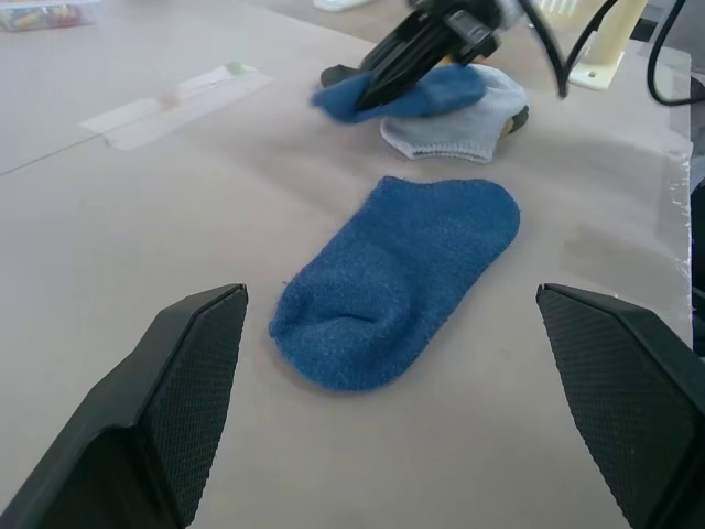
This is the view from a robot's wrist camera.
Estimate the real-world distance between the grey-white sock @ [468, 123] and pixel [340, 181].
about 12.1 cm

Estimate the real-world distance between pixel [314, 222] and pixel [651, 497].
about 21.2 cm

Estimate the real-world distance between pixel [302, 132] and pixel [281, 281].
about 15.8 cm

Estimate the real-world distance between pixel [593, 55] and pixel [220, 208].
about 50.3 cm

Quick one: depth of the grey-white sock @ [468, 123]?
about 33.6 cm

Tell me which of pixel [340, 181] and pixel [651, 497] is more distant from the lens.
pixel [340, 181]

